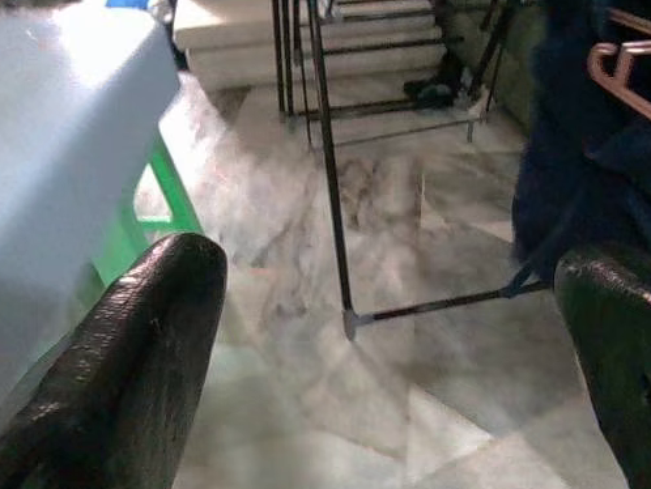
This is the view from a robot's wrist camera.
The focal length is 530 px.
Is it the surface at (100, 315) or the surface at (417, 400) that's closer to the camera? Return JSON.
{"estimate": "surface at (100, 315)"}
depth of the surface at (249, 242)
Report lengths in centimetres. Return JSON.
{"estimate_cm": 122.5}
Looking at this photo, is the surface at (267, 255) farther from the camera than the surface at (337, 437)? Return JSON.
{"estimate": true}
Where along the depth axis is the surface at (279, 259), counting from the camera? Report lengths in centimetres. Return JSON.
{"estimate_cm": 118.3}
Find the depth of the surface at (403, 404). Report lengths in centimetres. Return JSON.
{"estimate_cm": 91.3}
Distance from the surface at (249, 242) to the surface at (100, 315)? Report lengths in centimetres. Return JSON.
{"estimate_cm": 116.4}
